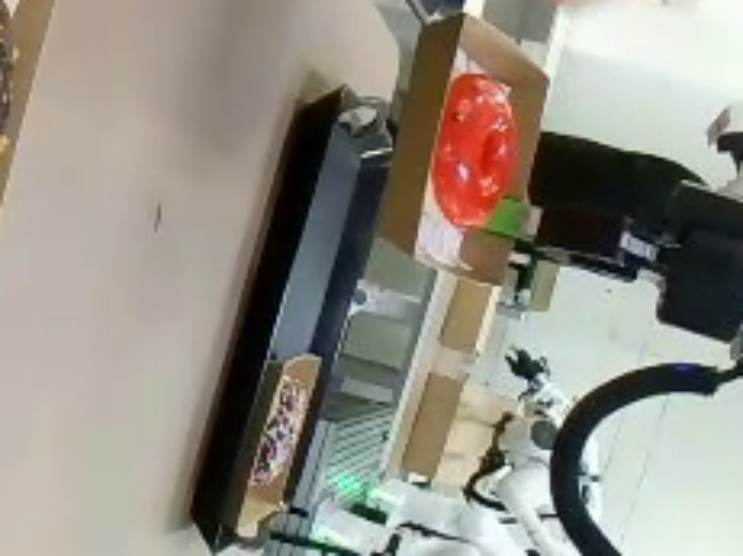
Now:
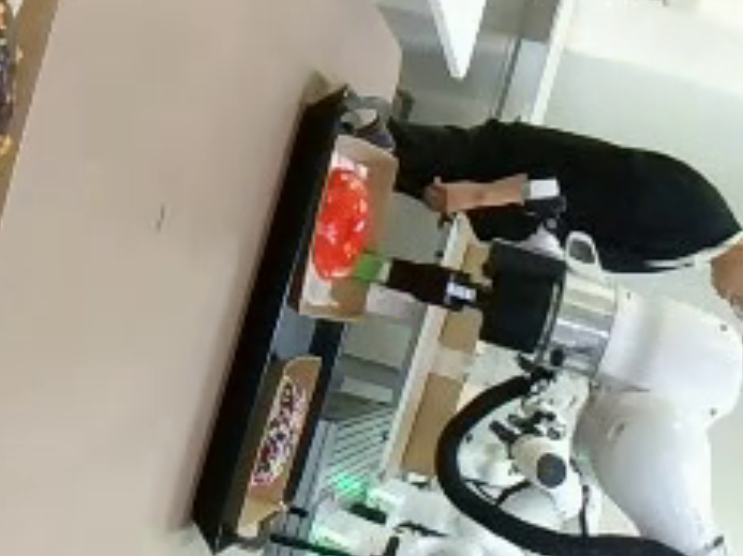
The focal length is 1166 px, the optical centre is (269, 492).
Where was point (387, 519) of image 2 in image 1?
[388, 519]
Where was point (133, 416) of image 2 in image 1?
[131, 416]
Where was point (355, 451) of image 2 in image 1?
[355, 451]
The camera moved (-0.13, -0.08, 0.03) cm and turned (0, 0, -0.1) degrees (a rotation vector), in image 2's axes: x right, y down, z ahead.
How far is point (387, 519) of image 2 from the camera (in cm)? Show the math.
Match in image 1: (388, 519)
Lens distortion: small
With the camera's turn undone = (388, 519) rotated by (0, 0, 0.1) degrees = (388, 519)
Shift in x = 388 − 387 = 1 px, too small to triangulate
Depth ≈ 298.6 cm
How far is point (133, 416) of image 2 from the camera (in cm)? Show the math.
Match in image 1: (131, 416)
Lens distortion: small
With the camera's turn undone = (131, 416) rotated by (0, 0, 0.1) degrees = (131, 416)
Shift in x = 131 − 133 = -2 px, too small to triangulate
Depth ≈ 74.4 cm
